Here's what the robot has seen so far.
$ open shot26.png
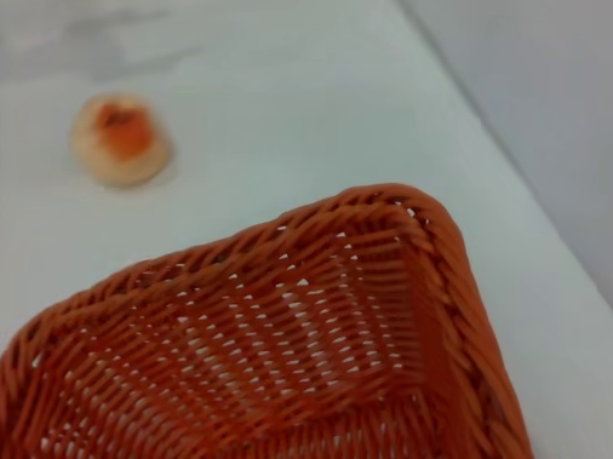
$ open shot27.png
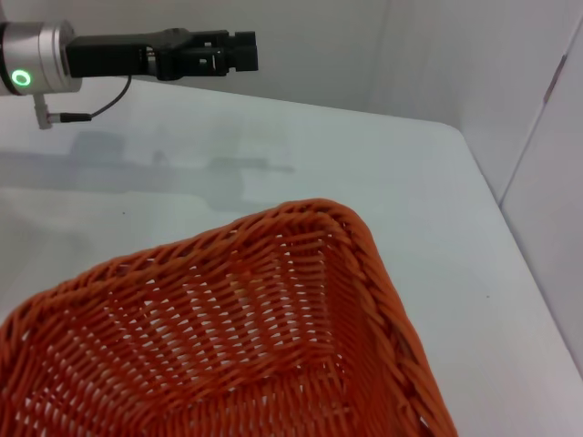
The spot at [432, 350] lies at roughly 436 millimetres from the camera.
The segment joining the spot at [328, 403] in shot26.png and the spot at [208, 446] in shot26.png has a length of 65 millimetres.
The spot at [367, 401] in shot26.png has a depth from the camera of 380 millimetres.
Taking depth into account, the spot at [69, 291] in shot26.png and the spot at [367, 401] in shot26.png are 191 millimetres apart.
